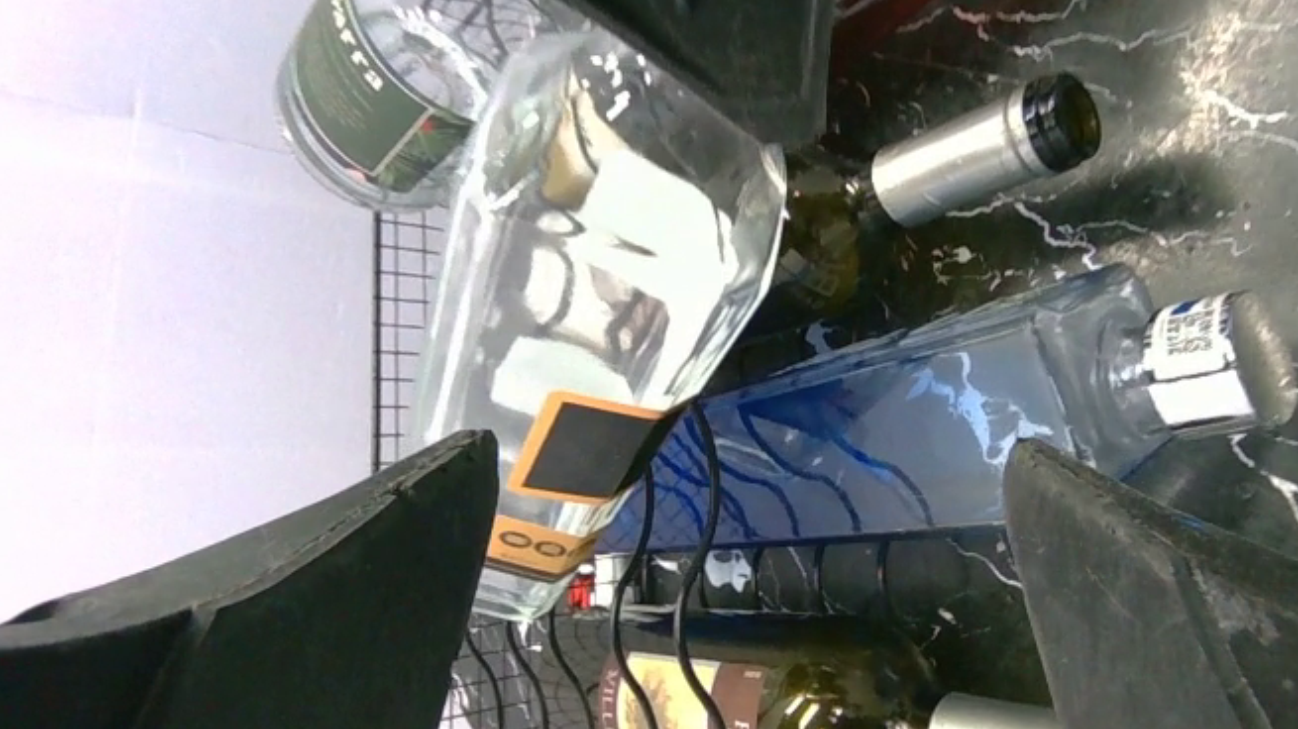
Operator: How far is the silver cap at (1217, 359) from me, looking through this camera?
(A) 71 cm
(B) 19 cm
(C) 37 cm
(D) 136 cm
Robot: (B)
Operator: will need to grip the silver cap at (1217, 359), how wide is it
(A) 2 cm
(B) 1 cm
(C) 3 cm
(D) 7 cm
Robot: (C)
